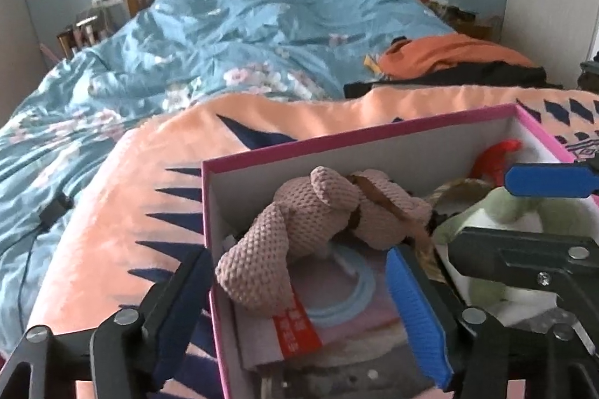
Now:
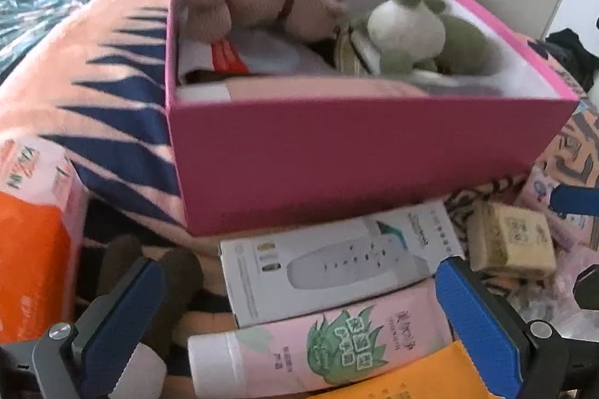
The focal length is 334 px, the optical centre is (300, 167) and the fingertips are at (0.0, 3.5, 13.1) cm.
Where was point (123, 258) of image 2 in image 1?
out of view
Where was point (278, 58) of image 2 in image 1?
[352, 293]
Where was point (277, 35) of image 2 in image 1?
[345, 243]
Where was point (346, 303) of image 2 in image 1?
out of view
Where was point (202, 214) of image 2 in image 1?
out of view
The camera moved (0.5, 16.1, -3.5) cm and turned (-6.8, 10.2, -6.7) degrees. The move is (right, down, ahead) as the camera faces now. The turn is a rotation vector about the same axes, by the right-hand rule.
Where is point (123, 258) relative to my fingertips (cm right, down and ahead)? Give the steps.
In image 1: out of view, so can't triangulate
Estimated depth ≈ 15.4 cm
Right of the camera ≈ -9.4 cm
Down from the camera ≈ 4.9 cm
From the fingertips = (right, down, depth) - fingertips = (-9.4, 4.9, 15.4) - (0.0, 3.5, 13.1) = (-9.4, 1.4, 2.3) cm
Between the fingers? no
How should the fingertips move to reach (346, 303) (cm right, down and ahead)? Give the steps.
In image 1: out of view, so can't triangulate
Estimated depth ≈ 16.4 cm
Right of the camera ≈ 2.4 cm
Down from the camera ≈ 7.2 cm
From the fingertips = (right, down, depth) - fingertips = (2.4, 7.2, 16.4) - (0.0, 3.5, 13.1) = (2.4, 3.7, 3.3) cm
Between the fingers? no
